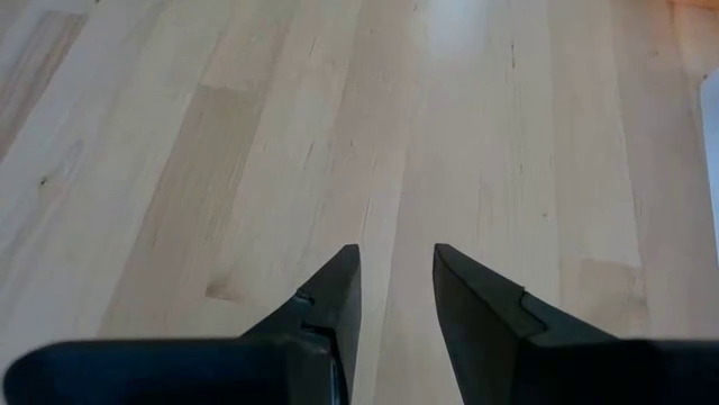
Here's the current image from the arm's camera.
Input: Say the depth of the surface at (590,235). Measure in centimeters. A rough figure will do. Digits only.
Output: 21
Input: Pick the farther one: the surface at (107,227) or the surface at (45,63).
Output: surface at (45,63)
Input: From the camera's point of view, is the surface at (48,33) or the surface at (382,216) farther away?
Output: surface at (48,33)
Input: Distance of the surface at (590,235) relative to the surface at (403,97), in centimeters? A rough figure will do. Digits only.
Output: 14
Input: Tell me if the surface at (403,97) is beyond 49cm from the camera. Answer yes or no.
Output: no
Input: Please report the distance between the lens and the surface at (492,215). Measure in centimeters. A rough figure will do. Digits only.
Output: 21
